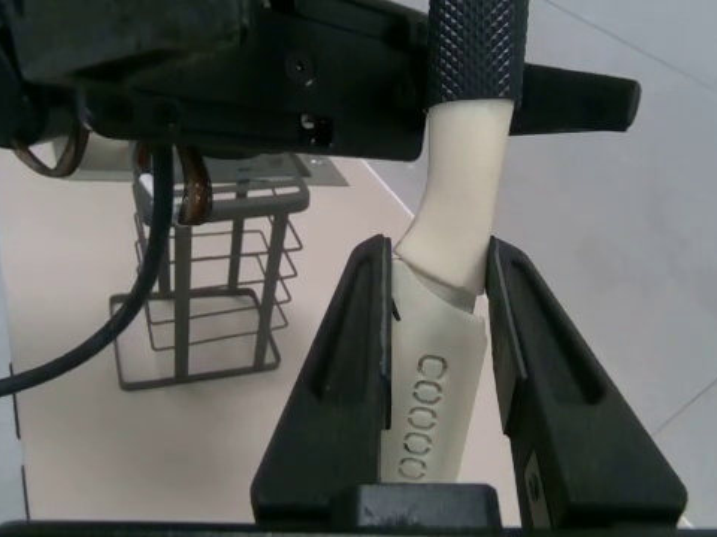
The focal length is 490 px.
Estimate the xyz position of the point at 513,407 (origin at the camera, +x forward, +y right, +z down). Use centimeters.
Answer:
(8.5, 2.8, 2.5)

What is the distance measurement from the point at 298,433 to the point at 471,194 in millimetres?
64

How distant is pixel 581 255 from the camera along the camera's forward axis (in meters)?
0.596

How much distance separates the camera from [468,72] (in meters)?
0.102

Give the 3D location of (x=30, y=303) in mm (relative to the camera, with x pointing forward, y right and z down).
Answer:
(491, -309, 33)

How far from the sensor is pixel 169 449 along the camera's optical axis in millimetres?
427

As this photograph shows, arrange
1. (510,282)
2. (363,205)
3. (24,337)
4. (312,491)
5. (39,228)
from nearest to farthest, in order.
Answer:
(312,491) → (510,282) → (24,337) → (39,228) → (363,205)

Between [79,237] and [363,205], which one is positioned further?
[363,205]

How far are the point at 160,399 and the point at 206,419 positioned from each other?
46 millimetres

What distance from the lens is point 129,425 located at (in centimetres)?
43.1

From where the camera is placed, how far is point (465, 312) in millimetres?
114

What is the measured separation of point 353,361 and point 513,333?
1.18 inches

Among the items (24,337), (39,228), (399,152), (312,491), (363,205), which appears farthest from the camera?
(363,205)

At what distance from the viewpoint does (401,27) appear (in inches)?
6.21

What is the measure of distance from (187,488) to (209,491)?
0.058ft

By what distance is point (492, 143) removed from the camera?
10.6 cm

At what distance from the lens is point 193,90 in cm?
13.6

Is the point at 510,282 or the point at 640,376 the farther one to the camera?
the point at 640,376

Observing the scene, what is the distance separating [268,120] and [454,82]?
0.067m

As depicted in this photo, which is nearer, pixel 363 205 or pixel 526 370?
pixel 526 370

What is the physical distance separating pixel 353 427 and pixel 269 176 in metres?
0.366

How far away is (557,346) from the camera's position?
88 millimetres

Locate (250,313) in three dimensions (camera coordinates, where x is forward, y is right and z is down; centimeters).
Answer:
(57.5, -12.2, 5.2)
